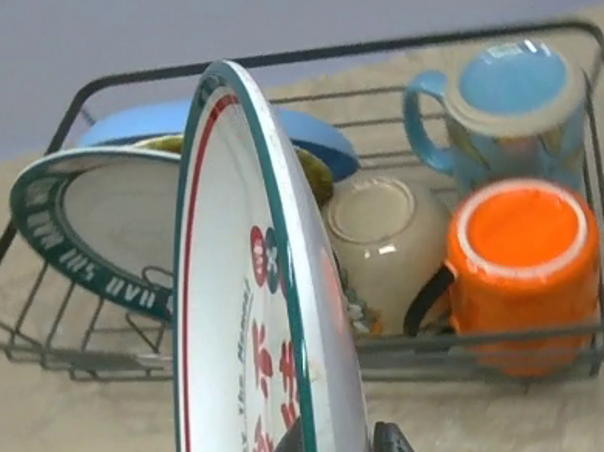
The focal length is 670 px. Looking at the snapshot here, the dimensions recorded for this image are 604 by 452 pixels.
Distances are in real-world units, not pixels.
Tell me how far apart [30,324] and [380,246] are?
30.6 centimetres

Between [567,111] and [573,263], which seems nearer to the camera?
[573,263]

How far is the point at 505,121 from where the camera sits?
377 millimetres

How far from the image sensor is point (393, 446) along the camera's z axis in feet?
0.374

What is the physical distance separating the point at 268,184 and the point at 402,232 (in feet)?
0.963

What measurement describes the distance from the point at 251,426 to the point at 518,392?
0.257m

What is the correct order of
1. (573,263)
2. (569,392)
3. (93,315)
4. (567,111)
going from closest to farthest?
(573,263) → (567,111) → (569,392) → (93,315)

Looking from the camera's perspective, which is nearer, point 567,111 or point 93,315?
point 567,111

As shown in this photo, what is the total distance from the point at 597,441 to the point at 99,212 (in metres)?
0.334

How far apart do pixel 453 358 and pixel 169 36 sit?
0.423 m

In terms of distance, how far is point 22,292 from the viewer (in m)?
0.573

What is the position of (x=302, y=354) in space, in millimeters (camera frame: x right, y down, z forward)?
(0, 20, 104)

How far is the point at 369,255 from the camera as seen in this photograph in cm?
40.9

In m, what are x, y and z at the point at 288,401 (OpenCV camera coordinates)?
(-0.003, 0.046, 0.172)

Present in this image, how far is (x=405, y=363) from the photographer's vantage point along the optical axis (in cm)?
43.6

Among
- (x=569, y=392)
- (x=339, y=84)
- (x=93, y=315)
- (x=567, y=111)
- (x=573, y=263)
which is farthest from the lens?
(x=339, y=84)

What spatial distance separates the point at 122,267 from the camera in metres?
0.468

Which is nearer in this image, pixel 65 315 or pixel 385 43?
pixel 65 315

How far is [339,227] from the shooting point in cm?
42.1

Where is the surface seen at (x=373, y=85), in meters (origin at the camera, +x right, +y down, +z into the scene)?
(0.069, -0.132, 0.641)

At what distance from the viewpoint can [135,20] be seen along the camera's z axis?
0.650 meters

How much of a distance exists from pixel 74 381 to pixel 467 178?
31.8 centimetres

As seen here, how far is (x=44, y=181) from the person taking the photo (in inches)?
15.86
